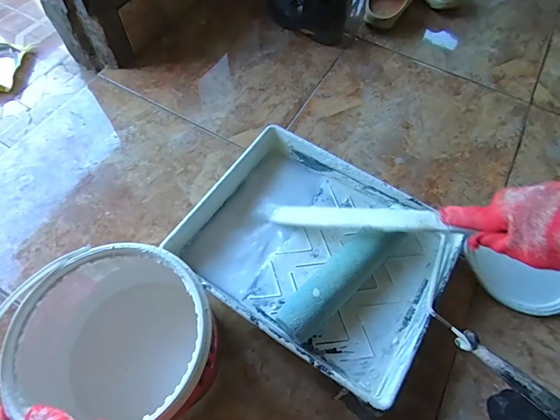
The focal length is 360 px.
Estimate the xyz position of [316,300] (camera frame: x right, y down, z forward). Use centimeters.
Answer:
(4.6, 11.3, 44.4)

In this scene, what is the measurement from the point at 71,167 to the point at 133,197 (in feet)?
0.435

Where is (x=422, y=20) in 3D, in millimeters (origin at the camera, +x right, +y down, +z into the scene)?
(350, -467, 869)

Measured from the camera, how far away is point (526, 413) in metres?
0.443

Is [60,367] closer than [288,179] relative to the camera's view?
Yes

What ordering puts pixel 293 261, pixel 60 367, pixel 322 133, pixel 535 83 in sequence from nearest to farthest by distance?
pixel 60 367
pixel 293 261
pixel 322 133
pixel 535 83

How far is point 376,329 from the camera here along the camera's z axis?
0.478 meters

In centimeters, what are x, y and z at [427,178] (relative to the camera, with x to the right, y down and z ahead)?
(26.6, -5.7, 64.1)

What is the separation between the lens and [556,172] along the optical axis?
2.161 feet

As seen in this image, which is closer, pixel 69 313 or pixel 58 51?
pixel 69 313

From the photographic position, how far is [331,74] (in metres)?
0.755

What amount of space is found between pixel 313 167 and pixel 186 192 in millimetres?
222

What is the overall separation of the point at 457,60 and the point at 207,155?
0.595 metres

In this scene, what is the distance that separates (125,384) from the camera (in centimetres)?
42.1

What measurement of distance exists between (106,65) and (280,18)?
392 mm

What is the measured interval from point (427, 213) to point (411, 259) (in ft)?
0.438

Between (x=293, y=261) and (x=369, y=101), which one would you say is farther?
(x=369, y=101)

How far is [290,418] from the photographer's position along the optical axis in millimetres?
459

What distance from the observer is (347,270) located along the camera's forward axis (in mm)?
462

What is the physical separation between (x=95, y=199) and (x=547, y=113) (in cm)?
88.8

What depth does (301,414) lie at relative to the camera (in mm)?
461

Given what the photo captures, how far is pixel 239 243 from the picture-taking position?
0.548 m

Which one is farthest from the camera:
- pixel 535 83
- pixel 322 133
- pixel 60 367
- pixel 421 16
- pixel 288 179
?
pixel 421 16
